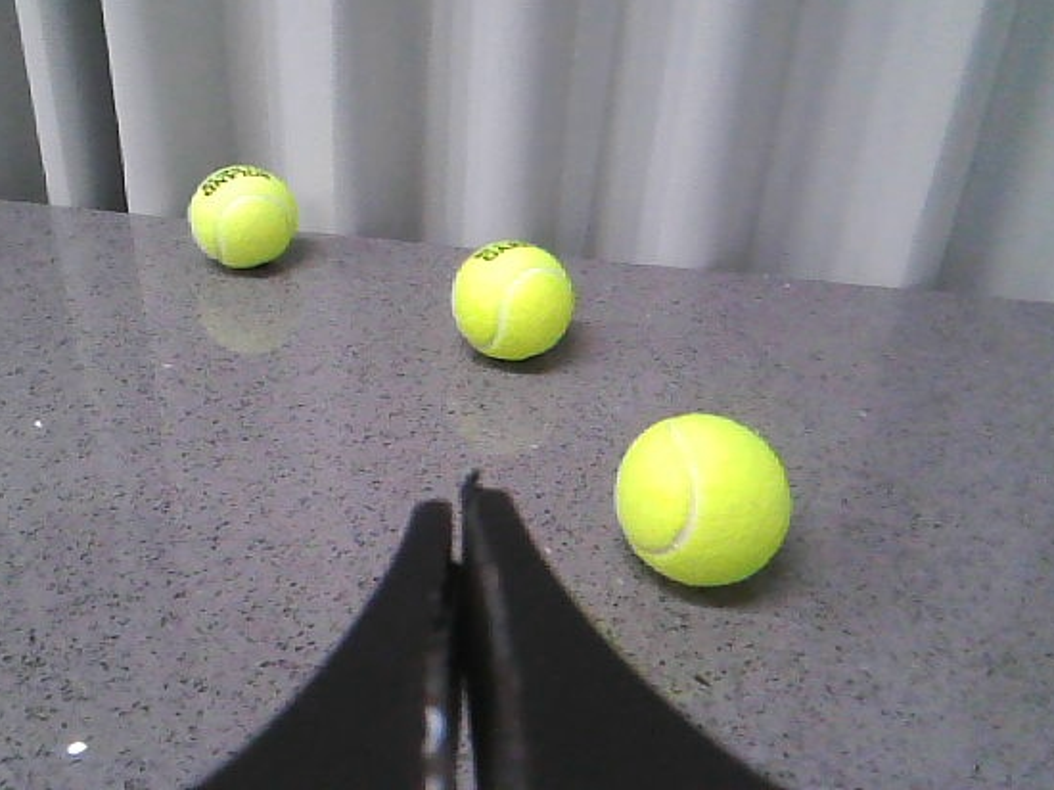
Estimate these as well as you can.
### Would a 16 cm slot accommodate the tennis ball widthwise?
Yes.

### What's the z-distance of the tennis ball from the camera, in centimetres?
35.0 cm, roughly.

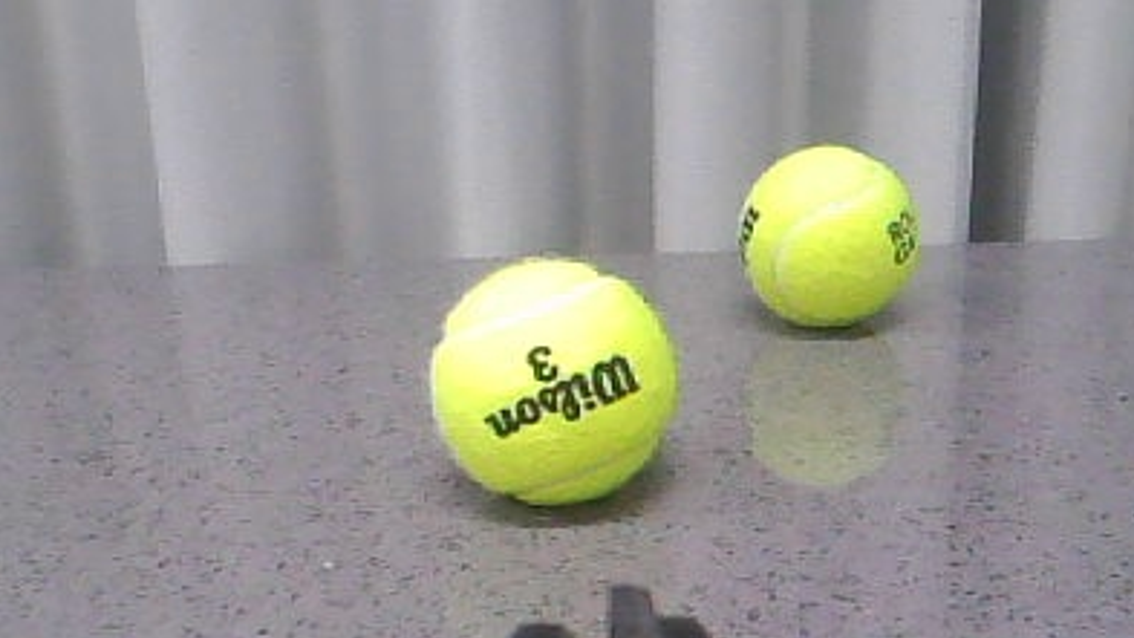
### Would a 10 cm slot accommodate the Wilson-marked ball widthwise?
Yes.

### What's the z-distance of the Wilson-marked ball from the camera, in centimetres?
36.5 cm, roughly.

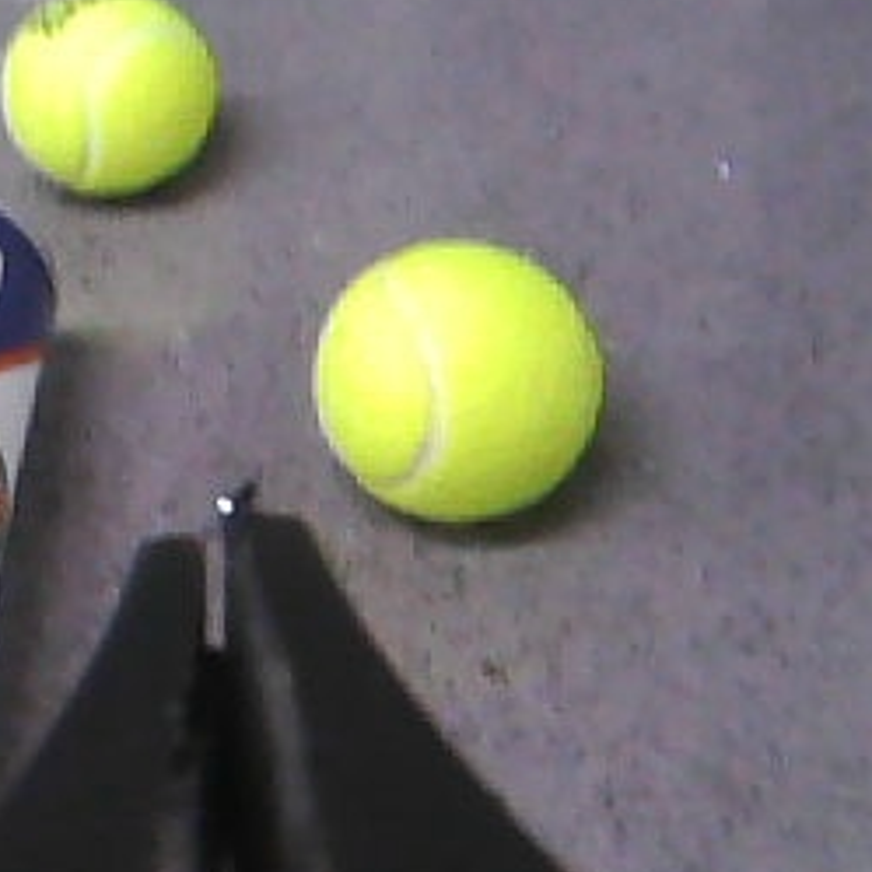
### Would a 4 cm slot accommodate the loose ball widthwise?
No.

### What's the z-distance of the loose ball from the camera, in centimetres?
38.1 cm, roughly.

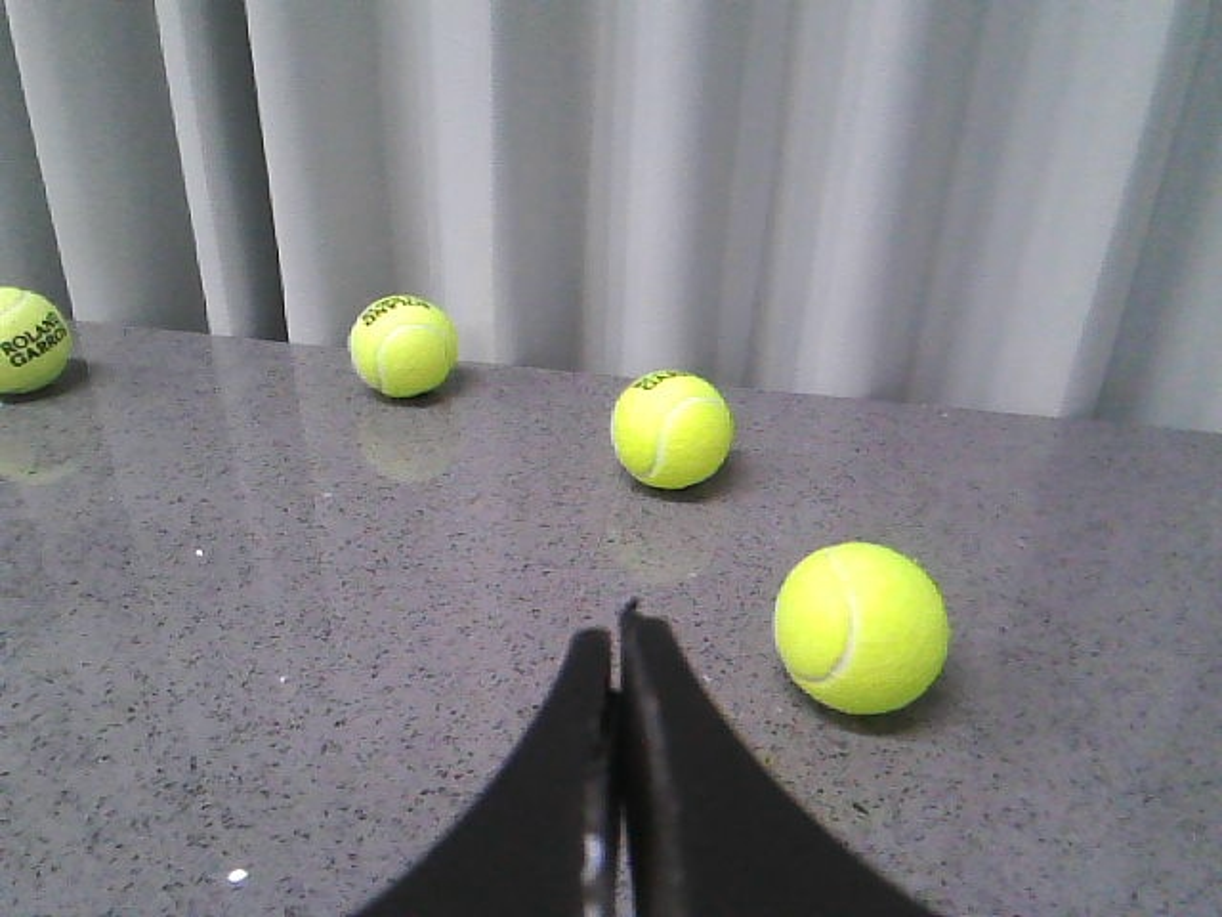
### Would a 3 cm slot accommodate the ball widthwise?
No.

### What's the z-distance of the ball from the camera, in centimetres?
35.0 cm, roughly.

